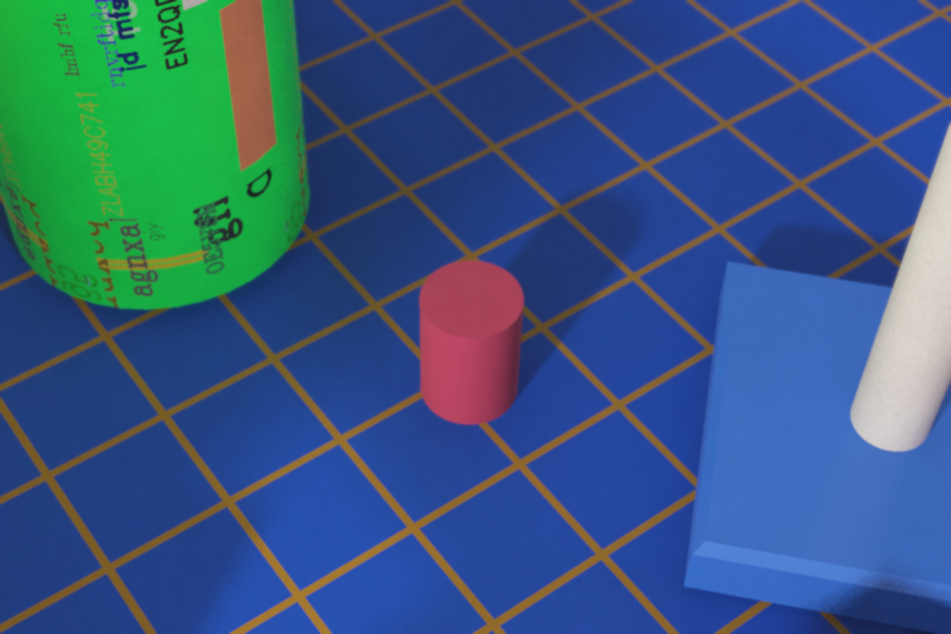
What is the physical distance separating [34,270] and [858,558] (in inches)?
7.02

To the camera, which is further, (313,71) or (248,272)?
(313,71)

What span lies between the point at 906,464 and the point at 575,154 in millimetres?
116

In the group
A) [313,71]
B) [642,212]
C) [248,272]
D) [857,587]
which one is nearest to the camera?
[857,587]

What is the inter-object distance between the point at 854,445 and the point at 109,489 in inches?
5.62

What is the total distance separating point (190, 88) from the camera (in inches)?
10.68

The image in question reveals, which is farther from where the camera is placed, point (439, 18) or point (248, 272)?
point (439, 18)

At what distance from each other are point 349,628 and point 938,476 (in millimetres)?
112

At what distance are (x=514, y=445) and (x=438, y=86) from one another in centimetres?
11.1

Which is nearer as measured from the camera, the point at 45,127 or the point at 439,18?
the point at 45,127

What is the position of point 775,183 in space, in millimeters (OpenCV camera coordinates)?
(70, -31, 348)

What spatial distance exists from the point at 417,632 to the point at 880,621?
0.084 metres

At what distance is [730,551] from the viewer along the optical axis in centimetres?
26.5

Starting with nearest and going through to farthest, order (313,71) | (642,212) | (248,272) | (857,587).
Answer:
(857,587) < (248,272) < (642,212) < (313,71)

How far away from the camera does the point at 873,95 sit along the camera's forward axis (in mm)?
370

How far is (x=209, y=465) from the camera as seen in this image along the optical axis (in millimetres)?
292

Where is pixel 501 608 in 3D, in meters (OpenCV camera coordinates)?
(0.005, 0.054, 0.272)

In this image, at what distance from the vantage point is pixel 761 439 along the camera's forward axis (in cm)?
28.0

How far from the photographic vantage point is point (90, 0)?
251 millimetres

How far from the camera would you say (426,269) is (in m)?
0.328

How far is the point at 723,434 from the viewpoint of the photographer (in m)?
0.281

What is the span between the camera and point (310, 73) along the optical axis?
37.1 centimetres

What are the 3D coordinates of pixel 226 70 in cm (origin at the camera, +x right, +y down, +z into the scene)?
(-4.6, -4.5, 27.4)
